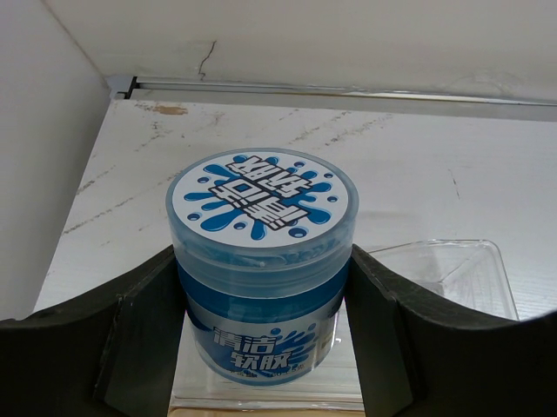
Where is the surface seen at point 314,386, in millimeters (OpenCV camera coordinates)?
(20, 104, 204)

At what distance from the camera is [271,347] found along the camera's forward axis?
0.345 feet

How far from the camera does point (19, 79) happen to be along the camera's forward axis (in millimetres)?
242

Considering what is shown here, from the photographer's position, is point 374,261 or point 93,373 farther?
point 374,261

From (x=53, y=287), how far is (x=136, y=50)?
20.7 centimetres

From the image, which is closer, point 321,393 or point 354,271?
point 354,271

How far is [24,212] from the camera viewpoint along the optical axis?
25.3 centimetres

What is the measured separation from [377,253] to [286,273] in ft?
0.519

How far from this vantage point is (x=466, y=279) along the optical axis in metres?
0.225

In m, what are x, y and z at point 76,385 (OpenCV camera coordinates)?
(-0.039, 0.033, 0.065)

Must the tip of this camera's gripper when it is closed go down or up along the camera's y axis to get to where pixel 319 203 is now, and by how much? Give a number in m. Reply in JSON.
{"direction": "up", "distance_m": 0.019}

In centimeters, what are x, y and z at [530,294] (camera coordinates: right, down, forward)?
(16.2, 5.3, 21.9)

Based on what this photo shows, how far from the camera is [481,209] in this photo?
243mm

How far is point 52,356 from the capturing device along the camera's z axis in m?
0.057

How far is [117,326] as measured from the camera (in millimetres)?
79

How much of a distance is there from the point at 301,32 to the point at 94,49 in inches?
7.36

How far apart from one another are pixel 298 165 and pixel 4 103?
232 mm

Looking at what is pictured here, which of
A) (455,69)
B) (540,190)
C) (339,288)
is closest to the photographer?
(339,288)

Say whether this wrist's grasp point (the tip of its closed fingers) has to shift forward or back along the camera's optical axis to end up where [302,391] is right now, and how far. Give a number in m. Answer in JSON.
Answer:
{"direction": "forward", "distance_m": 0.053}

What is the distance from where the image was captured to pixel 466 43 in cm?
25.2

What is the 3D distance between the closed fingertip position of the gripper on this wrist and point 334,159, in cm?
13.8

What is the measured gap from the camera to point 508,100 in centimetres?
29.2

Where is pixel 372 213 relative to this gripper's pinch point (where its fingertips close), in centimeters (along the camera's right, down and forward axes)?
(7.2, -1.6, 9.7)

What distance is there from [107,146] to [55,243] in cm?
8.8

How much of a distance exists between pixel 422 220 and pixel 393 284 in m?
0.162

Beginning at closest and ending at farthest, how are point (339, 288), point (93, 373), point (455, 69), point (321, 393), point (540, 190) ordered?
point (93, 373), point (339, 288), point (321, 393), point (540, 190), point (455, 69)

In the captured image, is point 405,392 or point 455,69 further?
point 455,69
